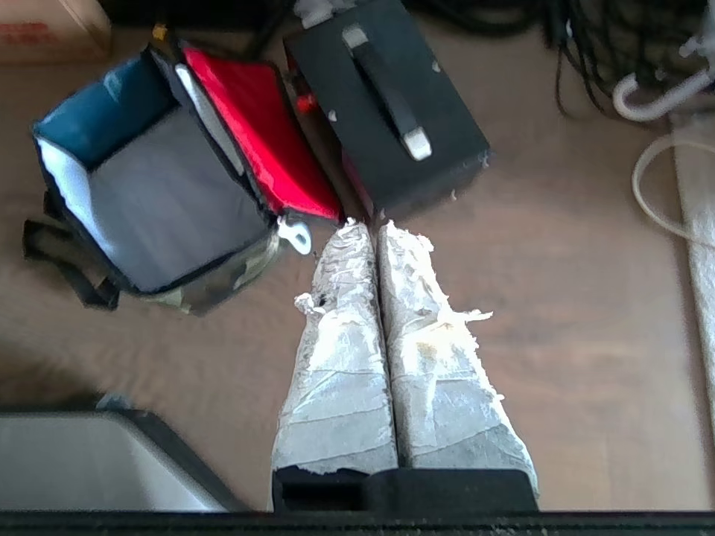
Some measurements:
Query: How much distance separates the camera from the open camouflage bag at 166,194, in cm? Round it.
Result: ~73 cm
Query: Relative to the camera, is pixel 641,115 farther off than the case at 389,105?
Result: yes
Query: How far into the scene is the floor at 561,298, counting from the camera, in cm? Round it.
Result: ~72 cm
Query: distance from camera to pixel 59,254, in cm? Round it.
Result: ~72 cm
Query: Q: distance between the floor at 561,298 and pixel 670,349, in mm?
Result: ~170 mm
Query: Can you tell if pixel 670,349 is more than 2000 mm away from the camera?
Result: no
